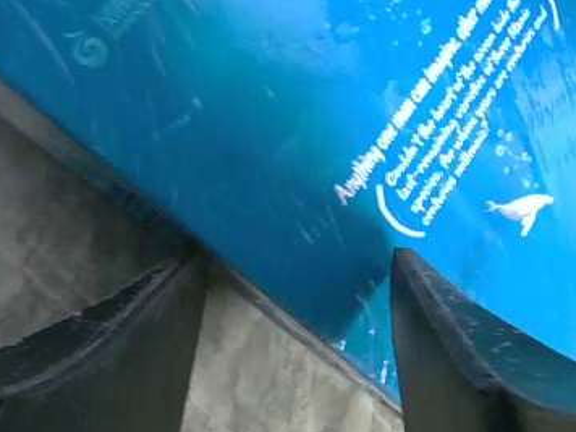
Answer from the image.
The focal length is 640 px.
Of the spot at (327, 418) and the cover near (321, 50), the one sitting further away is the spot at (327, 418).
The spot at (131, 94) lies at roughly 0.11 metres from the camera.
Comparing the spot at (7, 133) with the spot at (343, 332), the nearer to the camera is the spot at (7, 133).
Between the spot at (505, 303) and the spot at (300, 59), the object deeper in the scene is the spot at (505, 303).
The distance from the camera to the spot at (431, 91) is 0.15 metres.
